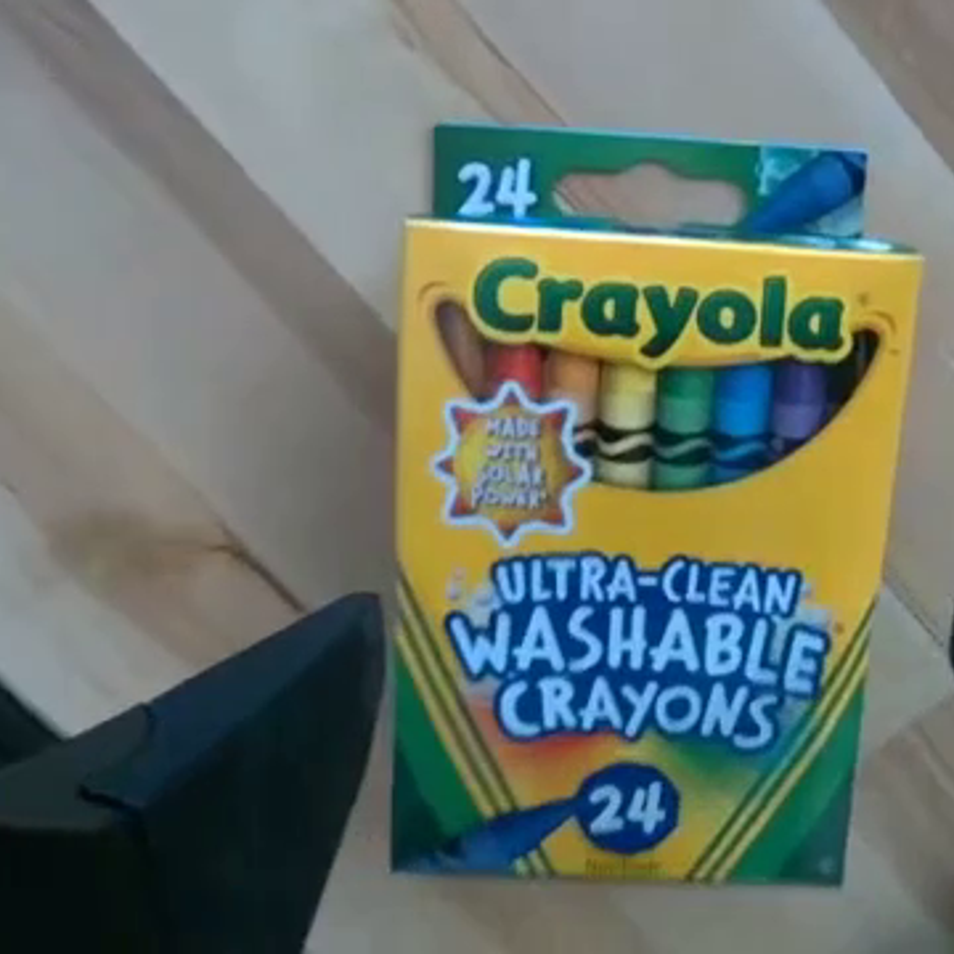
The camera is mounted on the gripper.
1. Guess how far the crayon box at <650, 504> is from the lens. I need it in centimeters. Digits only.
11.9
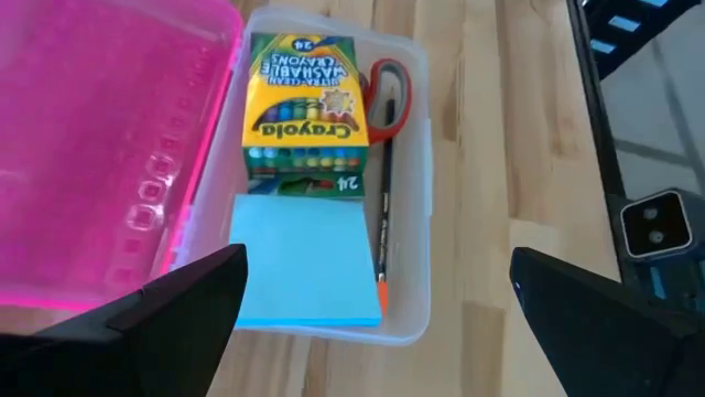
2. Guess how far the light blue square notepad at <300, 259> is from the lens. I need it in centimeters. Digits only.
18.6
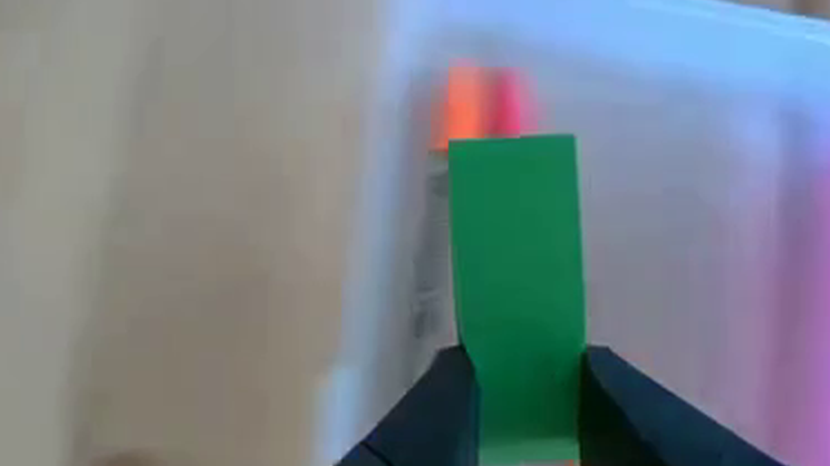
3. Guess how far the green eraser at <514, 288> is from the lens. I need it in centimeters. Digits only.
10.0
